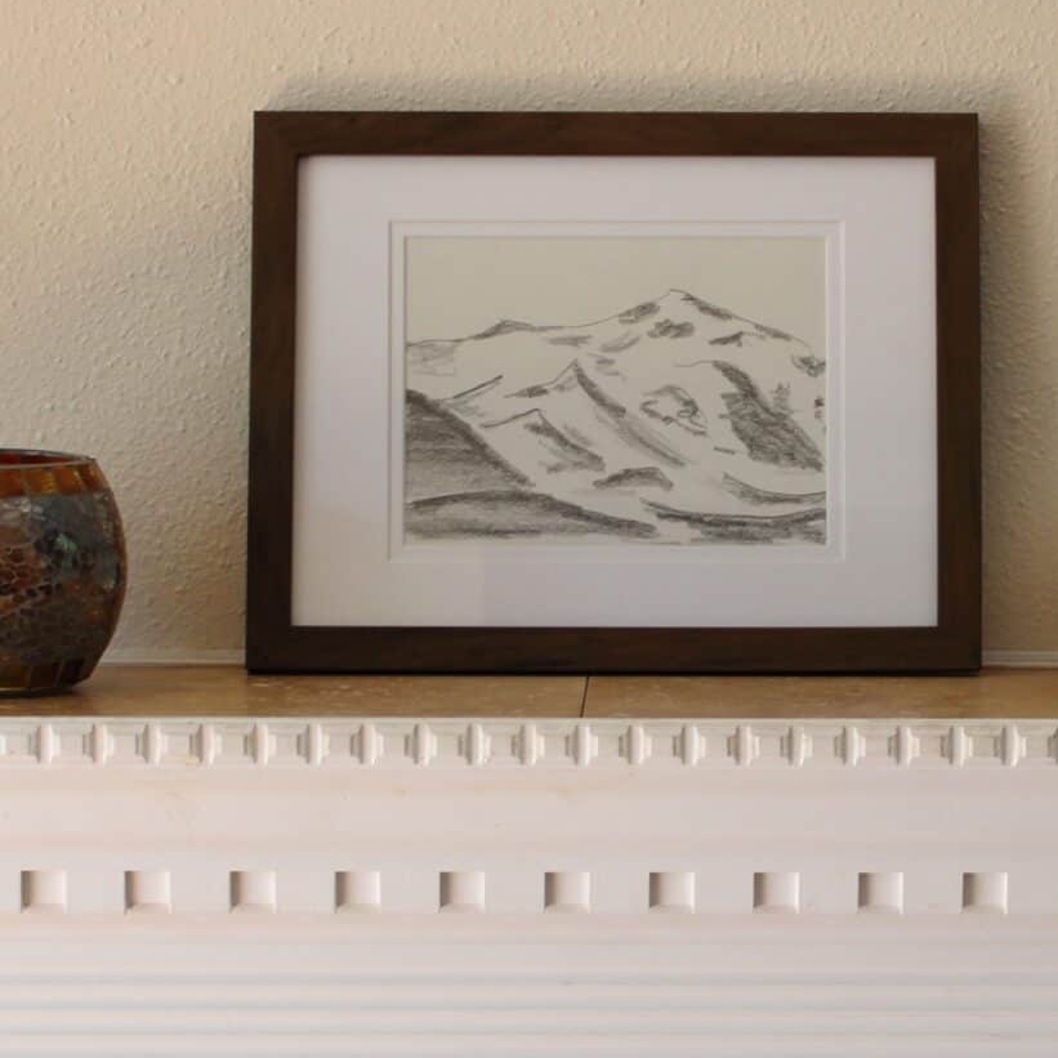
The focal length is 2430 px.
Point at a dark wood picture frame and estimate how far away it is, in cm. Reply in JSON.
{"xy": [611, 646], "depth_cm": 110.1}
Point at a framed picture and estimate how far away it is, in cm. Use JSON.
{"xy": [612, 393], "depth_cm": 111.4}
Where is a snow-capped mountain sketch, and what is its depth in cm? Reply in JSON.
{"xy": [617, 432], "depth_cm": 111.4}
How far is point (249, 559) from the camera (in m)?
1.100
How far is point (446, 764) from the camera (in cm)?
99.2
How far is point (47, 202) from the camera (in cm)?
113.0
